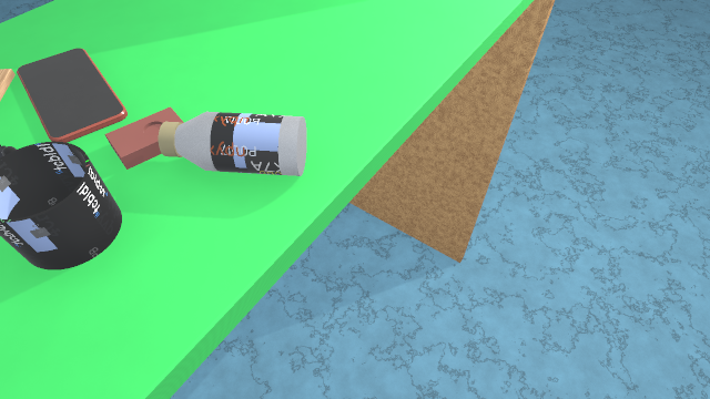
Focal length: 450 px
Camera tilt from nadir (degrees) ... 40
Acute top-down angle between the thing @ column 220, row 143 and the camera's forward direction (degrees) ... 86
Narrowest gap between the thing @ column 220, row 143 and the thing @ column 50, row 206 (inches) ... 2.0
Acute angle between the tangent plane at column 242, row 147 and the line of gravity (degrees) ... 35
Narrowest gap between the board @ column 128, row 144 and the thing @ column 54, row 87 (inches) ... 1.1
